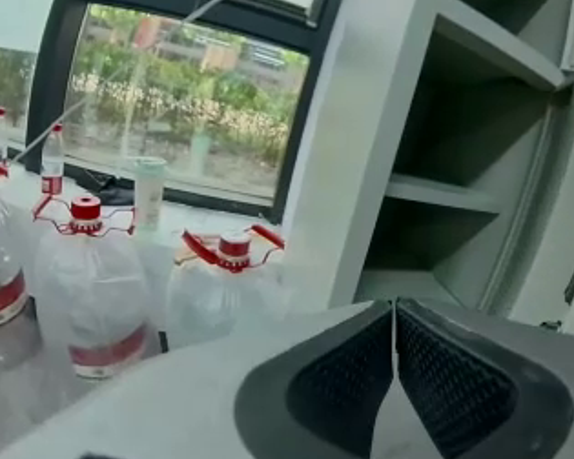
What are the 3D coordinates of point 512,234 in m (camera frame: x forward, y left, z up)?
(0.344, -0.349, -0.025)

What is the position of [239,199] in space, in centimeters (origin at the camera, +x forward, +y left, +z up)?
(103.9, 17.3, 10.5)

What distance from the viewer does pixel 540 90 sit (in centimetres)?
27.3

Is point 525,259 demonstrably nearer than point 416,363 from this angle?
No

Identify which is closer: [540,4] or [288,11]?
[540,4]

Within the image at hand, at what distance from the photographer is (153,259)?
73.0 centimetres

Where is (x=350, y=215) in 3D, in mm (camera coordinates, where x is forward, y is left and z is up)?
(299, -68, 14)

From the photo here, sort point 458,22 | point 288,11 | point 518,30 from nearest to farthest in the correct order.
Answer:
1. point 458,22
2. point 518,30
3. point 288,11

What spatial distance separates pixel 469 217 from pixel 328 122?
1.087ft

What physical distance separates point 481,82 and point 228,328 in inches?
27.16

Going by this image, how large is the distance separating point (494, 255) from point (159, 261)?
0.750 m

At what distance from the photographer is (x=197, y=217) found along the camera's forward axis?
952 mm

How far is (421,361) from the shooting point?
3.54 inches

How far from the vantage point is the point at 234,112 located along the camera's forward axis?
3.041 ft

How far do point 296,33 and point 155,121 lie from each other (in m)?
0.570

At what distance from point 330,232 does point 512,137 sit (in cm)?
35.7

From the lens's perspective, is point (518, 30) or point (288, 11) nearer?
point (518, 30)

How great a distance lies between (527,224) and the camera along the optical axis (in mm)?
320

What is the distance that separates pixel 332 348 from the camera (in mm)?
81

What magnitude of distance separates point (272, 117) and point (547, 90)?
83.4cm

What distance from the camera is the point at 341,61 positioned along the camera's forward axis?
18.62 inches

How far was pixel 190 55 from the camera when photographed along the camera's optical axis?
845mm

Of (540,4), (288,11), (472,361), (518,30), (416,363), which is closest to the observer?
(472,361)
